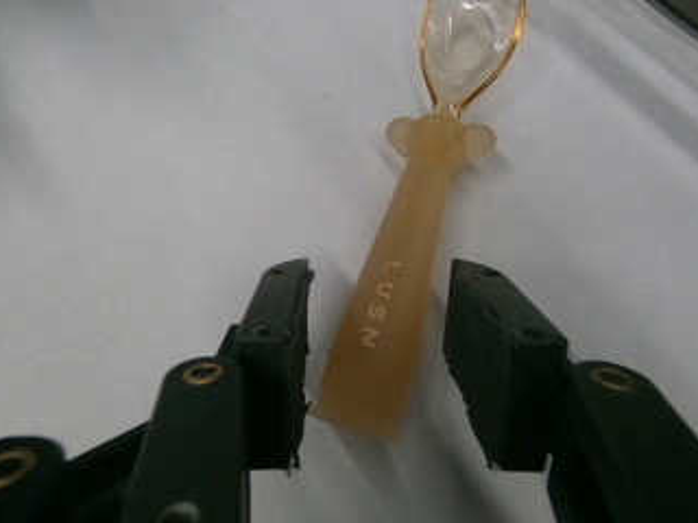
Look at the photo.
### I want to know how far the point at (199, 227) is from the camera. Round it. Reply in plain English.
The point at (199, 227) is at a depth of 13 centimetres.

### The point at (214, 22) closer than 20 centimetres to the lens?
yes

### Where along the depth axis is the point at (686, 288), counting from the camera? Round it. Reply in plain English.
The point at (686, 288) lies at roughly 11 centimetres from the camera.

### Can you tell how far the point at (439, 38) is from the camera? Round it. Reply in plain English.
The distance between the lens and the point at (439, 38) is 14 centimetres.

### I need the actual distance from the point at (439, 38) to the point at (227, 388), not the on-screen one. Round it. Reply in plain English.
A string stretched from the point at (439, 38) to the point at (227, 388) would measure 12 centimetres.

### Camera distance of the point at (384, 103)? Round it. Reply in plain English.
The camera sees the point at (384, 103) at a depth of 13 centimetres.

